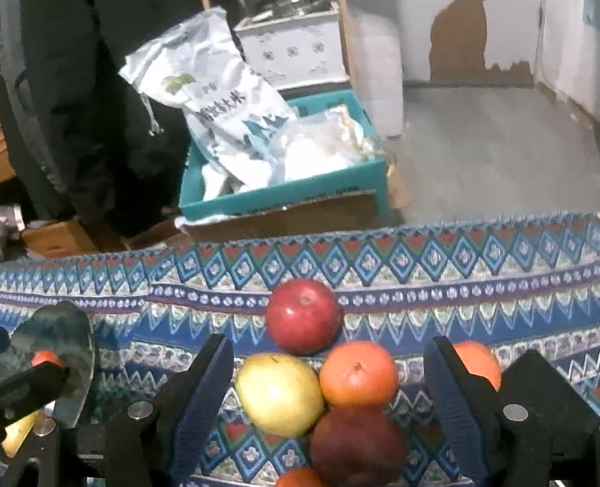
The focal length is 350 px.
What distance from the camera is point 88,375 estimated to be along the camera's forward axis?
14.39 inches

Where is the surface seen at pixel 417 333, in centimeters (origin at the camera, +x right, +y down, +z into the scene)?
(11.7, 9.0, 32.9)

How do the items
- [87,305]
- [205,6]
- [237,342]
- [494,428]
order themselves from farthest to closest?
[205,6] > [87,305] > [237,342] > [494,428]

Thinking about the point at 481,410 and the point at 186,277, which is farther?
the point at 186,277

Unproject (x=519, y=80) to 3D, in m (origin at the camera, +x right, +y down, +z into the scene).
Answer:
(1.081, -0.836, 1.378)

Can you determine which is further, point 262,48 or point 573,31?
point 573,31

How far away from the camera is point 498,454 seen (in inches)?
2.29

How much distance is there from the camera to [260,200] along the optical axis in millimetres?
559

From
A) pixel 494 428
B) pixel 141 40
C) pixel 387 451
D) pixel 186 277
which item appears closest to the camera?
pixel 494 428

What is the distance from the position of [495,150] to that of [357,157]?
2.678 ft

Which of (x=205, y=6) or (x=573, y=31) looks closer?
(x=205, y=6)

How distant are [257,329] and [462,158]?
3.274ft

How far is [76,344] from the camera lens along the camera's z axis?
387 mm

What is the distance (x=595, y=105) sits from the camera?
3.384 feet

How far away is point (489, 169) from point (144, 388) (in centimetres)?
111.3

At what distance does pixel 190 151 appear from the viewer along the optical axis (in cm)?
65.4

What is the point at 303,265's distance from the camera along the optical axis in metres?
0.395

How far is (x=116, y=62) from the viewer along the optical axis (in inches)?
21.14

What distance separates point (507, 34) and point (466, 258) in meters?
1.535

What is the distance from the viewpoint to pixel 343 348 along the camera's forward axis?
0.937 feet

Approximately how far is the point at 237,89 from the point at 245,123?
0.306ft

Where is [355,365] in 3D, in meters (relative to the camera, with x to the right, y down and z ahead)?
(0.044, 0.098, 0.269)

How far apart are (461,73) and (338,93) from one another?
1105 mm
